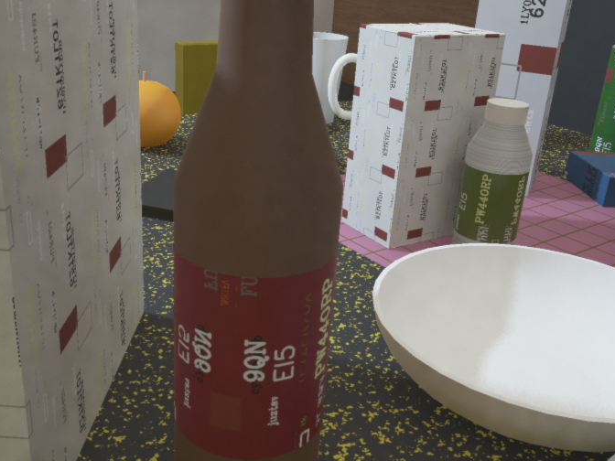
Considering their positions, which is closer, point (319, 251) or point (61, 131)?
point (319, 251)

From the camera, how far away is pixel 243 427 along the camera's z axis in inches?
9.95

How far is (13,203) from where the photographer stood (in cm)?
21.9

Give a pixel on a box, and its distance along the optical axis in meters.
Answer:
[415,126], 0.513 meters

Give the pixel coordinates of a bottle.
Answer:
[494, 176]

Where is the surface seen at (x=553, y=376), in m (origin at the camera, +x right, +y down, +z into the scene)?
(0.136, 0.081, 0.389)

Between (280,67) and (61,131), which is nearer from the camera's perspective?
(280,67)

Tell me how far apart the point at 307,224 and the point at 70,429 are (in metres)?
0.147

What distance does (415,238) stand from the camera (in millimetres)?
557

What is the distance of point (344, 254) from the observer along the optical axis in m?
0.531

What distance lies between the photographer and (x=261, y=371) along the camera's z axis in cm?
24.4

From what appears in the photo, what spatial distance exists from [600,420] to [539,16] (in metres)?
0.443

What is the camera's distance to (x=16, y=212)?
22.2cm

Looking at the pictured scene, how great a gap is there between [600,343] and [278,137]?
0.920 feet

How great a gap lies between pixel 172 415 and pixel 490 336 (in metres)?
0.196

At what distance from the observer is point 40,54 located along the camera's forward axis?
234 millimetres

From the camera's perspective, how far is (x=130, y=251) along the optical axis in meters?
0.383

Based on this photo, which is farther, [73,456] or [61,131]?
[73,456]

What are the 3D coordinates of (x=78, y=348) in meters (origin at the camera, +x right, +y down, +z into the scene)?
(-0.098, 0.050, 0.298)
